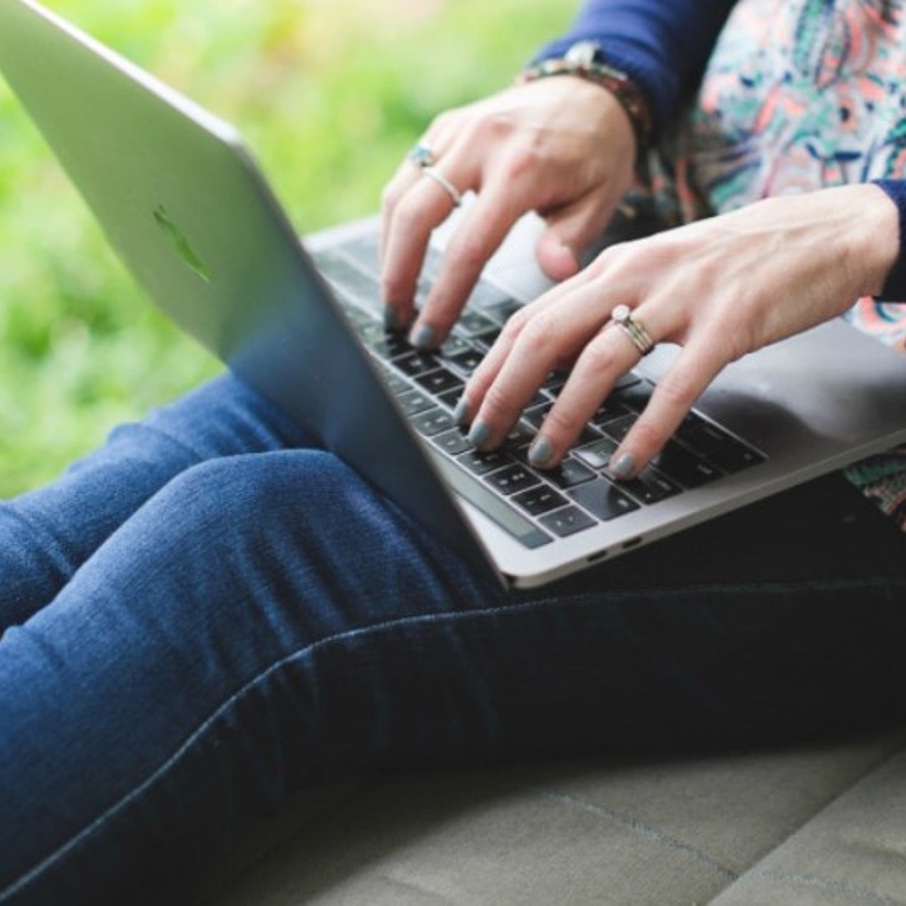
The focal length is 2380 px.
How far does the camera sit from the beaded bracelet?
1224 millimetres
